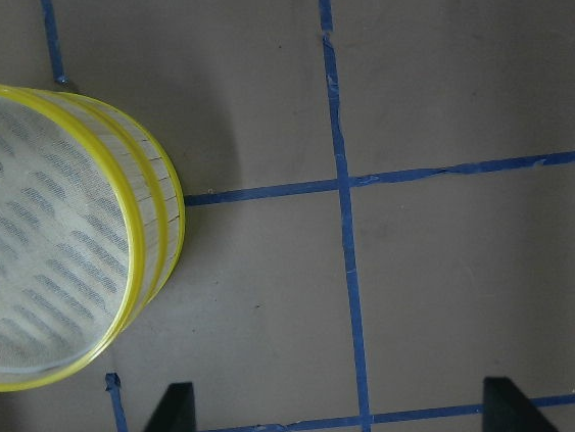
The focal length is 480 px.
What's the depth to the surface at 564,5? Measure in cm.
40 centimetres

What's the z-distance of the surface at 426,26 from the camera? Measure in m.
0.41 metres

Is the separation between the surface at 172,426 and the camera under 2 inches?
no

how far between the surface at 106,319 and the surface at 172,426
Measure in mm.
274 millimetres

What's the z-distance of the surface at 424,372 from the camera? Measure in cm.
46 centimetres

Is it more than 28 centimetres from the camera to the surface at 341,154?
yes

